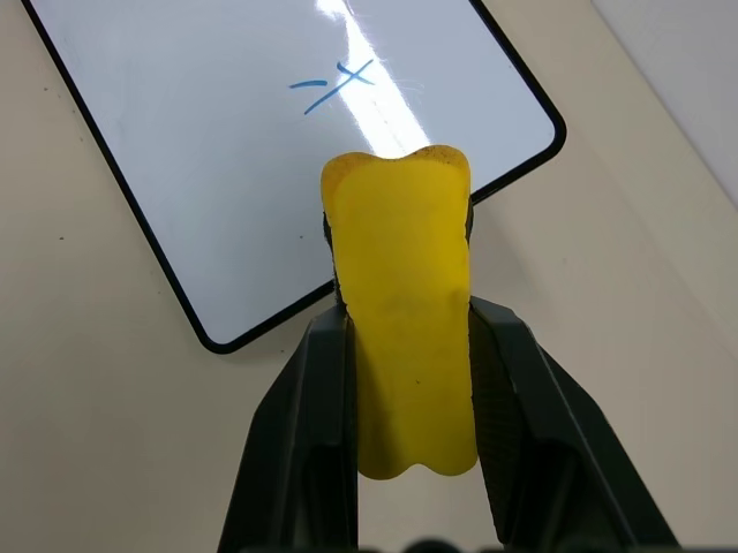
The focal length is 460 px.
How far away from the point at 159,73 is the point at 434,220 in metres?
0.219

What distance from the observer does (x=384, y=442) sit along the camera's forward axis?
8.4 cm

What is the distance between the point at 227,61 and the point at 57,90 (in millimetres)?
101

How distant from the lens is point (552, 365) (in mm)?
72

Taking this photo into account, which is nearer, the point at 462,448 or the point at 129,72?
the point at 462,448

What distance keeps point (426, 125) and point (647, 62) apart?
0.157 m

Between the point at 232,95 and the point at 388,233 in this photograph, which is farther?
the point at 232,95

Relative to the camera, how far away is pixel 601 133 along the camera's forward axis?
266 millimetres

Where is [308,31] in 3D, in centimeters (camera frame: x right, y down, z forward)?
(-2.8, -12.6, 23.2)

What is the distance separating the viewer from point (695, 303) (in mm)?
258

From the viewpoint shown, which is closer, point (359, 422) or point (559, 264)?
point (359, 422)

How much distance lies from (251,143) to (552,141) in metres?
0.150

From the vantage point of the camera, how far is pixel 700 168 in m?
0.265

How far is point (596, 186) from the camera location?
263mm

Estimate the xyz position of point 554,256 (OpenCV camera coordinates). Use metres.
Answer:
(0.109, -0.011, 0.258)

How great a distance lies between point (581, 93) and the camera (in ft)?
0.880

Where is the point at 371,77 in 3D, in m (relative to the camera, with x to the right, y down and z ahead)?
(0.004, -0.099, 0.226)

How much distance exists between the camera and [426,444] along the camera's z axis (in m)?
0.083

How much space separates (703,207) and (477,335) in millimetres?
258

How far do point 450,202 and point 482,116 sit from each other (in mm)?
145

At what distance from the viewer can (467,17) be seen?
0.720 ft
